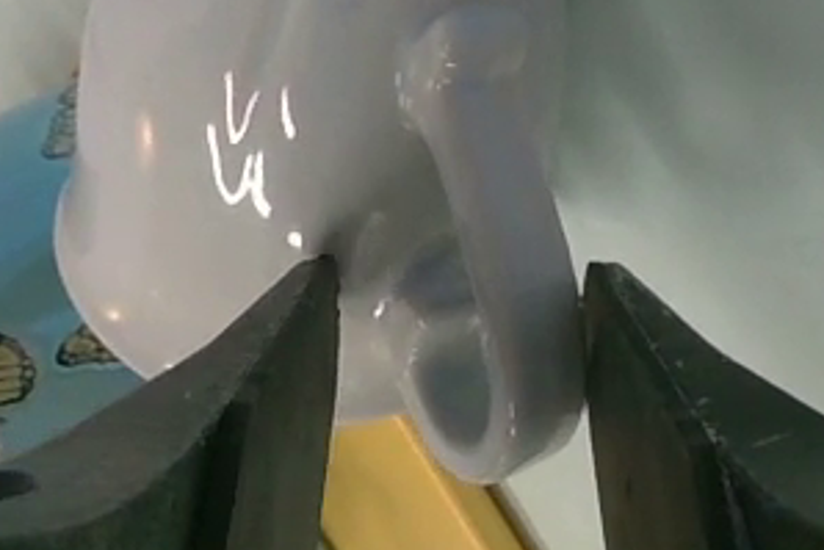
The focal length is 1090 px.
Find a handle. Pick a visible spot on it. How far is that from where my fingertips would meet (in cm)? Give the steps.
Where the fingertips would meet: at (460, 273), depth ~ 14.9 cm
Handle: at (496, 377), depth ~ 13.3 cm
Ahead = object depth - fingertip depth = 13.3 - 14.9 = -1.6 cm
Right of the fingertips ~ 0.5 cm
Down from the fingertips ~ 1.1 cm
Total distance = sqrt(ahead**2 + right**2 + down**2) = sqrt((-1.6)**2 + 0.5**2 + 1.1**2) = 2.0 cm
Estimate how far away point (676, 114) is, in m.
0.182
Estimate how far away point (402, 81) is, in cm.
13.8
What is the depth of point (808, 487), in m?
0.070
